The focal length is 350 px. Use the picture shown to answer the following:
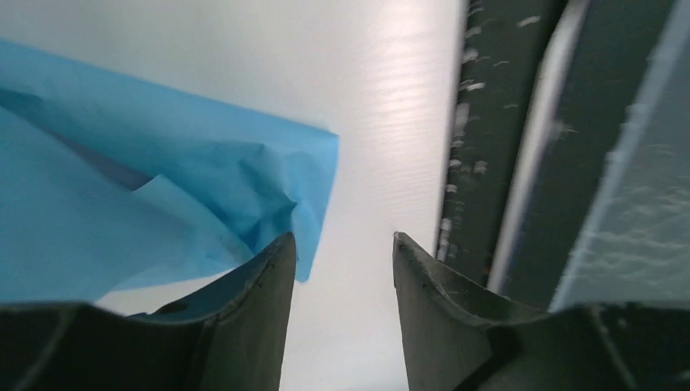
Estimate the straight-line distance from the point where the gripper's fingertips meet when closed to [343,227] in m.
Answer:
0.079

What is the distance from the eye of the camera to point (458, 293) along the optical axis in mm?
83

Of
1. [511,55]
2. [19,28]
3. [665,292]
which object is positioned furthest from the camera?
[665,292]

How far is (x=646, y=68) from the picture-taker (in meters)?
0.202

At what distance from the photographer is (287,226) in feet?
0.673

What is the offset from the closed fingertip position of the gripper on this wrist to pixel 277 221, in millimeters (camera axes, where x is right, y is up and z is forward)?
(-39, 3, 56)

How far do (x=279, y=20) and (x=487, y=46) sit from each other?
10.6 cm

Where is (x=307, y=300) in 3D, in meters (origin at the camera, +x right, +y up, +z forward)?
(-0.029, -0.076, 0.258)

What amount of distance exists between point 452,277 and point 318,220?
12.8cm

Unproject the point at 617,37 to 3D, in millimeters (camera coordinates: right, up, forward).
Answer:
(147, 87, 188)

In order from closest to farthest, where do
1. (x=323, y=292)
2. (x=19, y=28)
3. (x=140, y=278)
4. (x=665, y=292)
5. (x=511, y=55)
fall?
(x=19, y=28)
(x=511, y=55)
(x=140, y=278)
(x=323, y=292)
(x=665, y=292)

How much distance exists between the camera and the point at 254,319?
0.257 feet

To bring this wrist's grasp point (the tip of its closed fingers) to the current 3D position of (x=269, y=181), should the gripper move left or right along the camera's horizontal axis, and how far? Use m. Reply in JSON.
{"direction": "left", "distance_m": 0.040}

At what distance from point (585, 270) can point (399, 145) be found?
223 millimetres

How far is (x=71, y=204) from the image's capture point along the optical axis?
179 mm

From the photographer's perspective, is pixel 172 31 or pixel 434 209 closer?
pixel 172 31

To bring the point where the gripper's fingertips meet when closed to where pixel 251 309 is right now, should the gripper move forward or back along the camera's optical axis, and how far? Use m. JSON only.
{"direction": "back", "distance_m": 0.072}

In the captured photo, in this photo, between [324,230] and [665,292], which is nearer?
[324,230]

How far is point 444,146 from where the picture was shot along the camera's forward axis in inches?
8.25

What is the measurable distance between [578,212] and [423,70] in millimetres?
172

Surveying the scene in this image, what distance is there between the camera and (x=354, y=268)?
25.0cm

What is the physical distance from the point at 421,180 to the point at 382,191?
26 mm

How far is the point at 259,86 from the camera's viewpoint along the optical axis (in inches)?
6.70

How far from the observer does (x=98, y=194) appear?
18.0 centimetres

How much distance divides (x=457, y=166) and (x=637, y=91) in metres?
0.116

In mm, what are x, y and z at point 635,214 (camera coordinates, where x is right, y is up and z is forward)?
(228, -14, 273)

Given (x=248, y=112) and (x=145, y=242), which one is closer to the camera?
(x=248, y=112)
